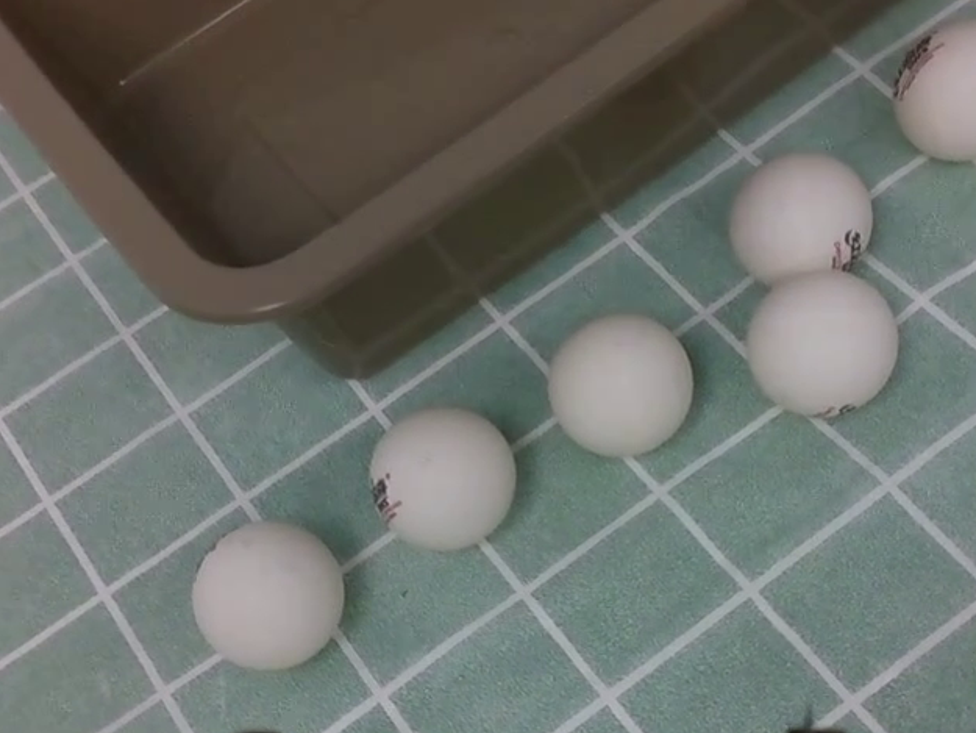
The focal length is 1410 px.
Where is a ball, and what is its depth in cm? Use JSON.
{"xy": [819, 332], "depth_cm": 37.3}
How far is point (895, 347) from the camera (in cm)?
38.0
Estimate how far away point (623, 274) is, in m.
0.432
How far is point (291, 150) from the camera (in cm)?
48.1
